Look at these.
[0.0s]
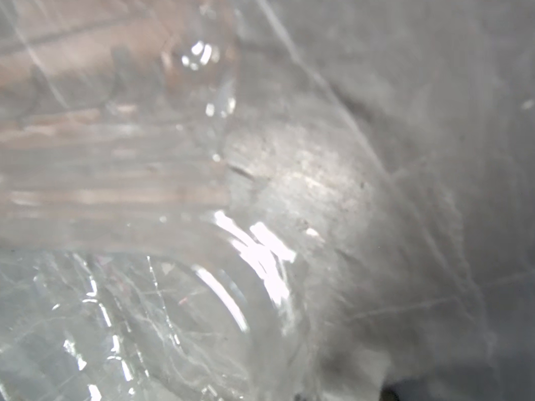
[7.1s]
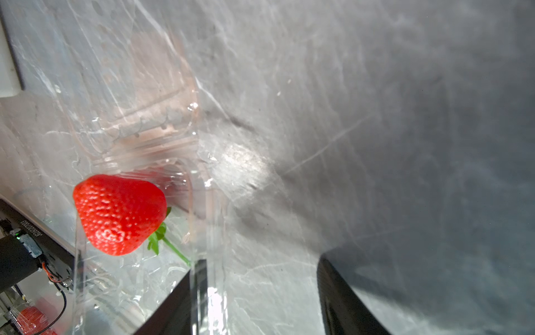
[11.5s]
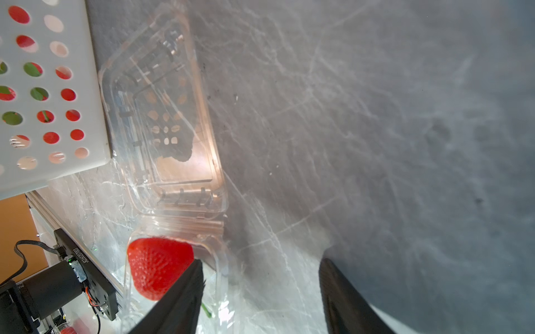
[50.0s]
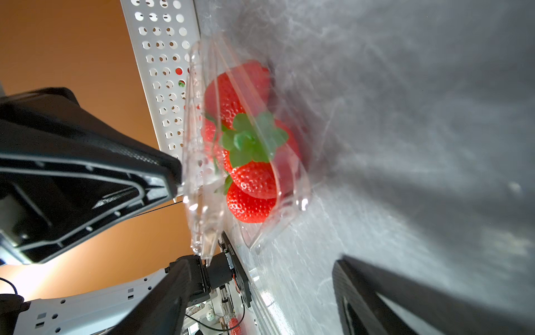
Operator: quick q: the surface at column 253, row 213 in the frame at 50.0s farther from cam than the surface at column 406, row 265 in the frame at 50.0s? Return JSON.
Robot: {"estimate": true}
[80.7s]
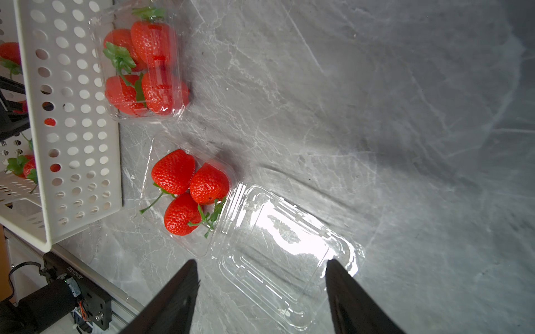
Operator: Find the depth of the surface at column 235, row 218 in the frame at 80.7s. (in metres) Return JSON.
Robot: {"estimate_m": 0.206}
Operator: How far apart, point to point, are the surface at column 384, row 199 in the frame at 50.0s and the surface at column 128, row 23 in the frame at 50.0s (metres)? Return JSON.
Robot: {"estimate_m": 0.301}
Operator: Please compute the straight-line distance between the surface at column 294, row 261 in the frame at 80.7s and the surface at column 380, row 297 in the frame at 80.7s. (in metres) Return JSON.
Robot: {"estimate_m": 0.077}
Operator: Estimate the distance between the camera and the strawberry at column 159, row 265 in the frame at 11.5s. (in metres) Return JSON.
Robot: {"estimate_m": 0.121}
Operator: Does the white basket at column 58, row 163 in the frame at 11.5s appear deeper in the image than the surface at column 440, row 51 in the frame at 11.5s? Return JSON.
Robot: {"estimate": true}
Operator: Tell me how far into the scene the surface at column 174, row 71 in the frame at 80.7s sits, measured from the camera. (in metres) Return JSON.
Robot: {"estimate_m": 0.169}
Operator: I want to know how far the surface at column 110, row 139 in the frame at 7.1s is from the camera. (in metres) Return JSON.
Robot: {"estimate_m": 0.129}
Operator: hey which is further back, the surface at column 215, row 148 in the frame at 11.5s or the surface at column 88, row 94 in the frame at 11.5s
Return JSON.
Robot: {"estimate": "surface at column 88, row 94 in the frame at 11.5s"}
